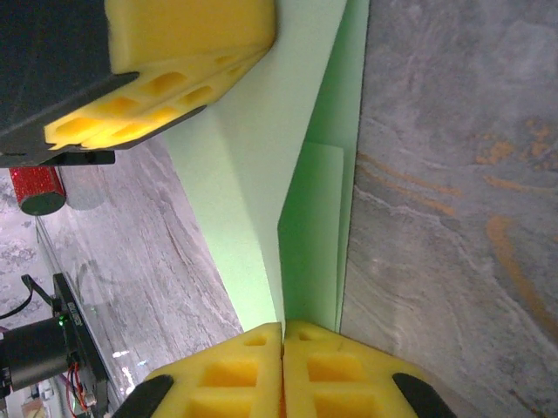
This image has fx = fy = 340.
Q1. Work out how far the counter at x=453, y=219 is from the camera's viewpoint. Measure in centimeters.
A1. Its depth is about 6.1 centimeters.

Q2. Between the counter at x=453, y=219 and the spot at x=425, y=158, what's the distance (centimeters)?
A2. 1.2 centimeters

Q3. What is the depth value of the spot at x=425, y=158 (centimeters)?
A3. I'd say 6.3 centimeters.

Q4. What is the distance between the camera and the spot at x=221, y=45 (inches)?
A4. About 2.9 inches.

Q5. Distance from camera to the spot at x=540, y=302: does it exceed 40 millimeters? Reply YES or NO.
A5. YES

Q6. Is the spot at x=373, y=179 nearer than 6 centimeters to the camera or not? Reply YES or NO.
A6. NO

